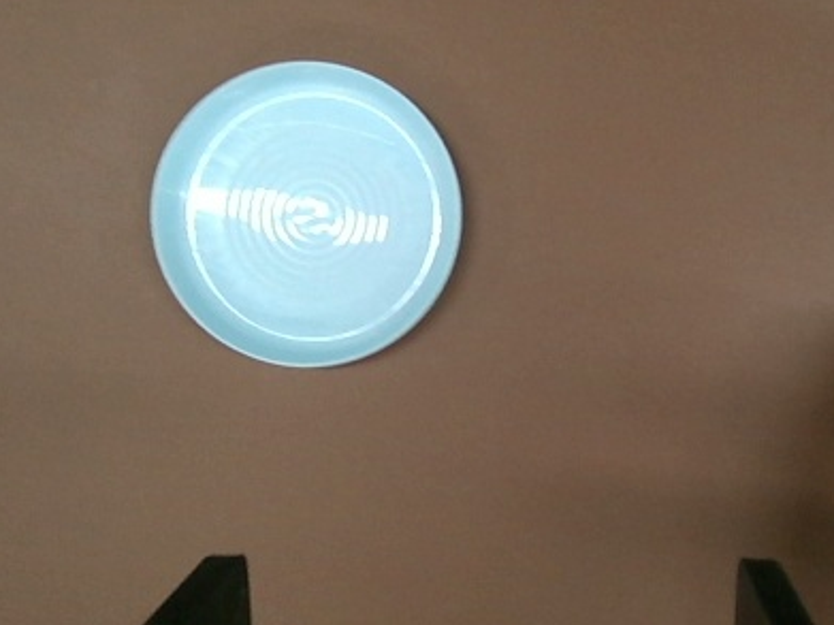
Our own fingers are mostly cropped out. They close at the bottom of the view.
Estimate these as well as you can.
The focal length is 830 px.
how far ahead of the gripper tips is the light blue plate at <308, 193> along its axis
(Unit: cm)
About 35.7 cm along the axis.
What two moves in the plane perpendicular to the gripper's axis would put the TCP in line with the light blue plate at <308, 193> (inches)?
Go 5.4 in to the left and 3.7 in up.
